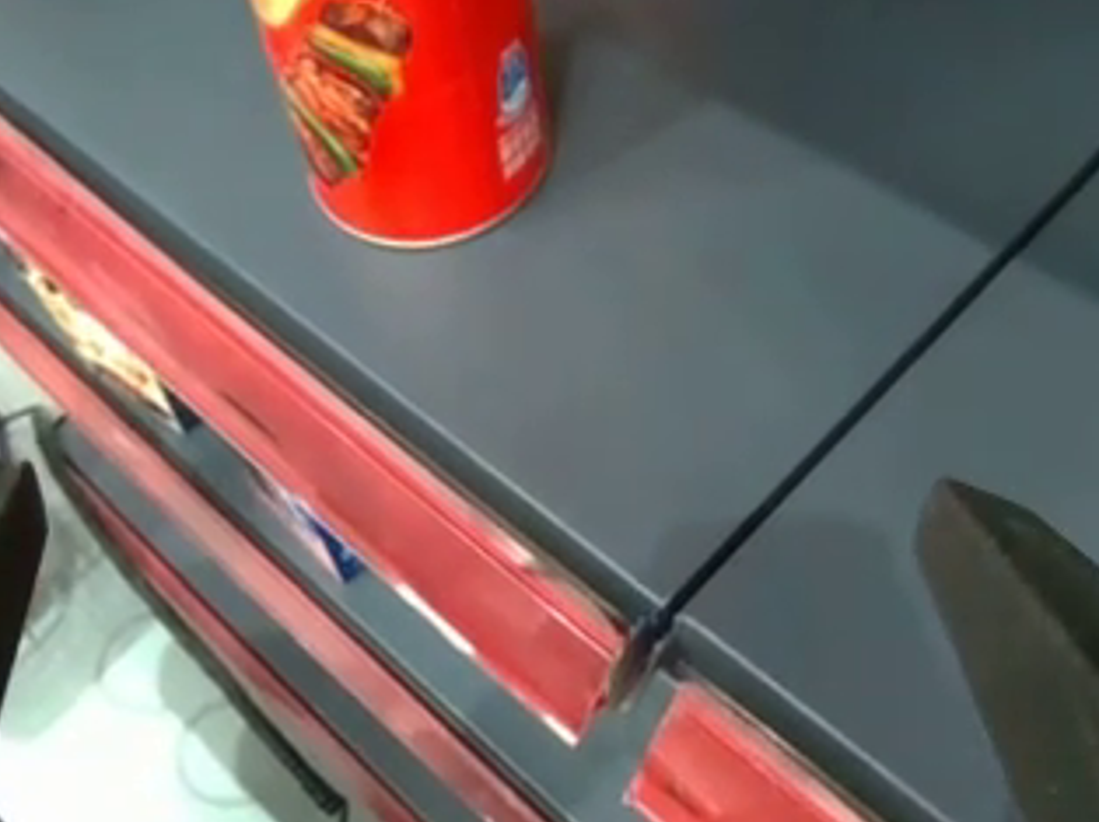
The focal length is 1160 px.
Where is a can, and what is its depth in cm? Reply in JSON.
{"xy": [393, 5], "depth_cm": 23.1}
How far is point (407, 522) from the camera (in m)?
0.28
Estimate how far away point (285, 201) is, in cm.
32.2
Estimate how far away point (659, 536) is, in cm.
25.4
